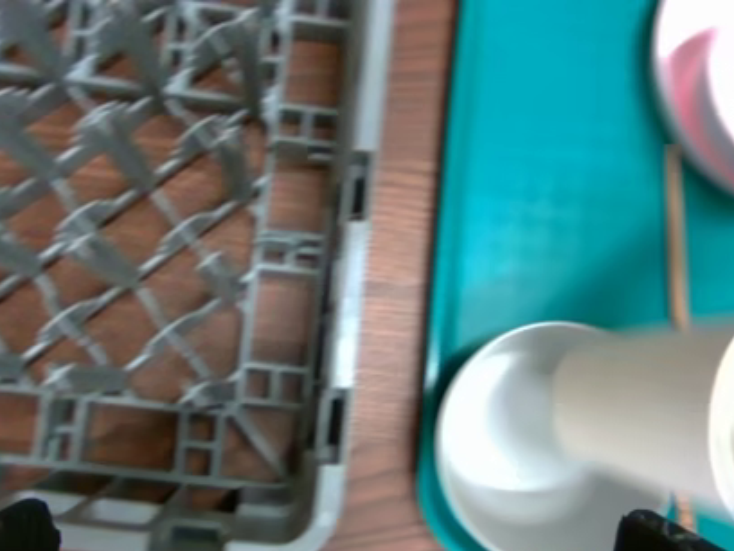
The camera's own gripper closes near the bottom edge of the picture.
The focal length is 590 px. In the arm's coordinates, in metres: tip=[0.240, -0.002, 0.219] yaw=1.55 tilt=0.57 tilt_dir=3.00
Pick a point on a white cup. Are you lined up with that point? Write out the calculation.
White cup: pixel (662, 416)
Where the gripper would land: (306, 442)
Offset right in the picture ≈ 0.132 m
Offset up in the picture ≈ 0.015 m
Picture right, in the arm's axes = (cos(yaw), sin(yaw)) = (cos(1.55), sin(1.55)) = (0.021, 1.000)
Picture up, in the arm's axes = (-sin(yaw), cos(yaw)) = (-1.000, 0.021)
Move = offset right × picture right + offset up × picture up = 0.132 × (0.021, 1.000) + 0.015 × (-1.000, 0.021) = (-0.012, 0.132) m
Goal = tip + move = (0.240, -0.002) + (-0.012, 0.132) = (0.228, 0.130) m
Length of the move = √((-0.012)² + 0.132²) = 0.133 m
Lined up (within 0.02 m)? 0.133 ≥ 0.02, so no
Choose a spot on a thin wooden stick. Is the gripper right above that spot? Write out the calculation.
Thin wooden stick: pixel (673, 179)
Where the gripper would land: (306, 442)
Offset right in the picture ≈ 0.217 m
Offset up in the picture ≈ 0.150 m
Picture right, in the arm's axes = (cos(yaw), sin(yaw)) = (cos(1.55), sin(1.55)) = (0.021, 1.000)
Picture up, in the arm's axes = (-sin(yaw), cos(yaw)) = (-1.000, 0.021)
Move = offset right × picture right + offset up × picture up = 0.217 × (0.021, 1.000) + 0.150 × (-1.000, 0.021) = (-0.145, 0.220) m
Goal = tip + move = (0.240, -0.002) + (-0.145, 0.220) = (0.095, 0.218) m
Length of the move = √((-0.145)² + 0.220²) = 0.263 m
Lined up (within 0.02 m)? 0.263 ≥ 0.02, so no
